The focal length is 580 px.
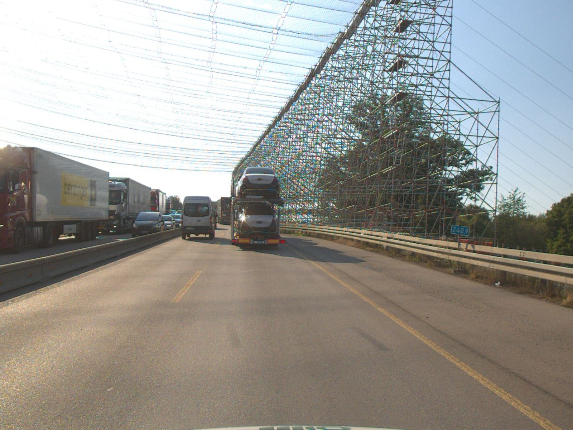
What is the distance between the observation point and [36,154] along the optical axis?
2320 cm

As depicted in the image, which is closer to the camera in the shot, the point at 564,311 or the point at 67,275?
the point at 564,311

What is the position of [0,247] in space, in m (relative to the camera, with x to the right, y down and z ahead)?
(-10.17, 1.10, 20.39)

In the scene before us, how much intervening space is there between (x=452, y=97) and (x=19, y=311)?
28.6m

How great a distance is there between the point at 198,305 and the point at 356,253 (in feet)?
54.6

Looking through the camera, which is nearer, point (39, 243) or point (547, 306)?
point (547, 306)

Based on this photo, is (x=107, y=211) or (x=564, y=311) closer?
(x=564, y=311)

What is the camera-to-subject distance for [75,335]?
24.6ft

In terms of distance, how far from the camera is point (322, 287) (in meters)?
13.5

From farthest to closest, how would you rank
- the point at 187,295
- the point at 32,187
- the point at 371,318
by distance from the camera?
the point at 32,187 → the point at 187,295 → the point at 371,318

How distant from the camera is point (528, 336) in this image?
26.1ft

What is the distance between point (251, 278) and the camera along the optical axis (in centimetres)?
1486

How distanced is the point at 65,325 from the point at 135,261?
11399 millimetres

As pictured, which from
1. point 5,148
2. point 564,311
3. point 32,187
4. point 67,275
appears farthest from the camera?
point 32,187

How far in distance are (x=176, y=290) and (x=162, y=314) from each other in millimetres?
3010

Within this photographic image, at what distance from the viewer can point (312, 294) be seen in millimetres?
12116

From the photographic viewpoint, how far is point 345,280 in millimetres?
15030

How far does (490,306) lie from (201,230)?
85.9 ft

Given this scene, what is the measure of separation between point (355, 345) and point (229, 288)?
6034mm

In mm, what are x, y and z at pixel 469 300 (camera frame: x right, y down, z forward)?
(3601, 1611, 11459)

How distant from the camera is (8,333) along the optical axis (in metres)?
7.47

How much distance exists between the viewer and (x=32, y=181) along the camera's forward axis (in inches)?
906

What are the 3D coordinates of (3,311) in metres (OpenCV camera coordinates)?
(-4.48, 1.46, 9.07)
